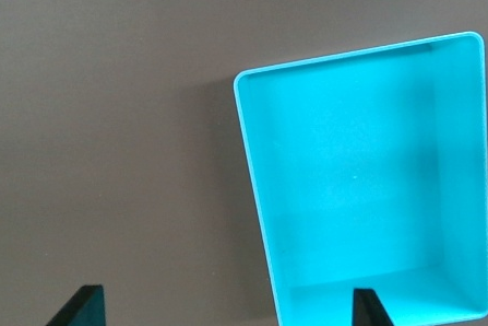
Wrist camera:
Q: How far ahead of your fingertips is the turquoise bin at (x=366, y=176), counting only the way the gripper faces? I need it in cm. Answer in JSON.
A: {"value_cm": 37.0}
